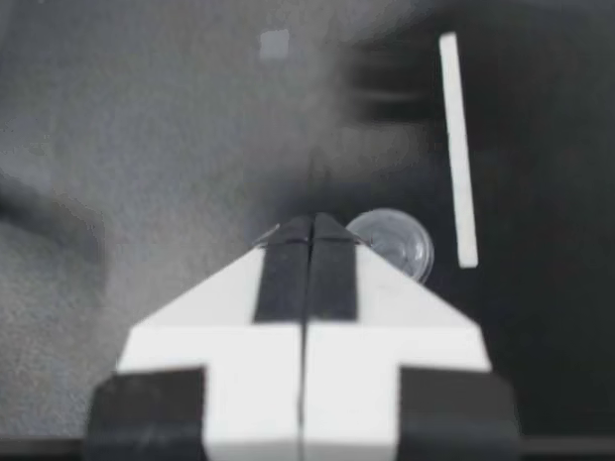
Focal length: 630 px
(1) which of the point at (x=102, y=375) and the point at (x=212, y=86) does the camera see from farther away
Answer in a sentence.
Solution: Of the point at (x=102, y=375) and the point at (x=212, y=86), the one sitting further away is the point at (x=212, y=86).
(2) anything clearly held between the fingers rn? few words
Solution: Nothing clearly held
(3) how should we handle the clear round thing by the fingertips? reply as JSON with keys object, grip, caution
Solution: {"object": "clear round container", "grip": "light pinch on the rim or sides", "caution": "see-through, so depth readings may be unreliable; approach slowly"}
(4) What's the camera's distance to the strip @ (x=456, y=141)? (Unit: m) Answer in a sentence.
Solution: Judging by eye, the strip @ (x=456, y=141) is 0.343 m from the camera.
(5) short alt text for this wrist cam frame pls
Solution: Gripper above a dark tabletop
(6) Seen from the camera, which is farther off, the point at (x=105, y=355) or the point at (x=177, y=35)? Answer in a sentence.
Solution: Comparing the point at (x=105, y=355) with the point at (x=177, y=35), the object at greater depth is the point at (x=177, y=35).
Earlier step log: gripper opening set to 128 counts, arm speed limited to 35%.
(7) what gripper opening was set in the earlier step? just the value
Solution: 128 counts
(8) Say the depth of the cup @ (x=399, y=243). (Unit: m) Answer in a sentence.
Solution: The camera sees the cup @ (x=399, y=243) at a depth of 0.326 m.
